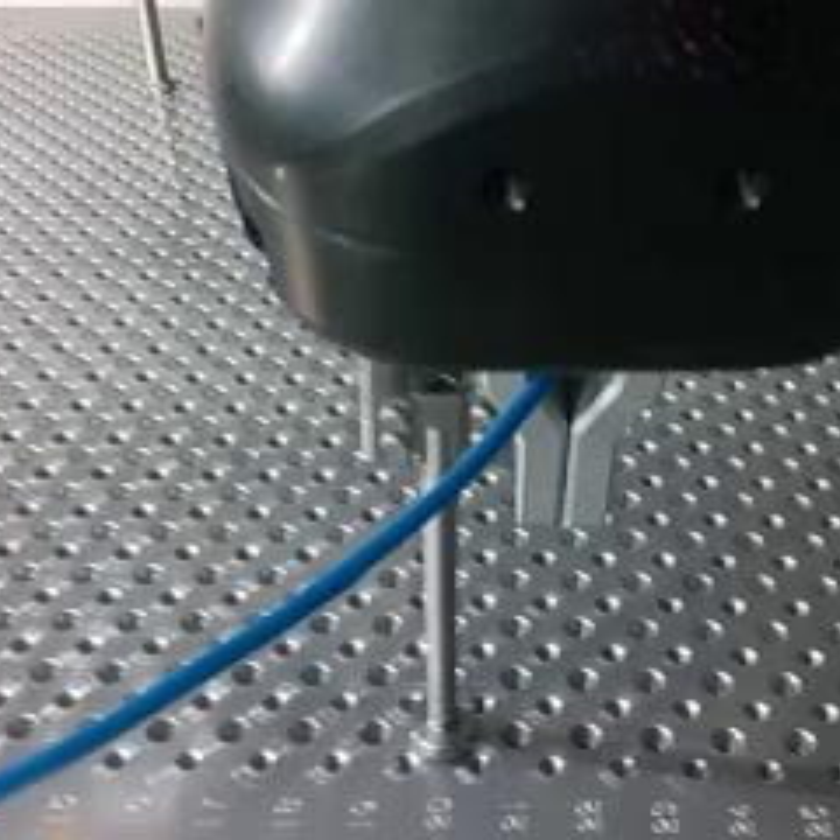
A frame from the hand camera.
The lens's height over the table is 254 mm.
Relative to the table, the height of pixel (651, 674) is 0 mm.
